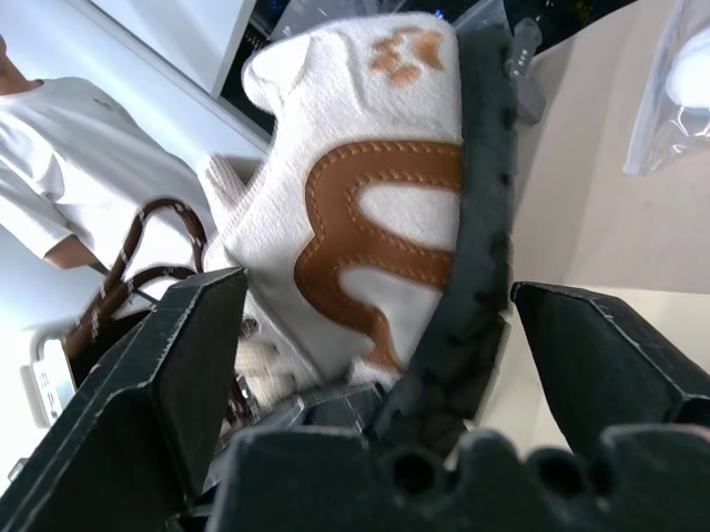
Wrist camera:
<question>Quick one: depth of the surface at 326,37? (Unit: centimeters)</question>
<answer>10.5 centimeters.</answer>
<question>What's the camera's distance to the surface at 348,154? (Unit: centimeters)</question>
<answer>9.8 centimeters.</answer>
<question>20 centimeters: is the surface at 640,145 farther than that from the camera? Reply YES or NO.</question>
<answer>YES.</answer>
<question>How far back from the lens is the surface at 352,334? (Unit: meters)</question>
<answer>0.110 meters.</answer>
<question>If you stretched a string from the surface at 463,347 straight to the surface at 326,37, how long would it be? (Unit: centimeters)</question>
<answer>8.0 centimeters.</answer>
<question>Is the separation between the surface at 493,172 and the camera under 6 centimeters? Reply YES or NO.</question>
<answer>NO.</answer>
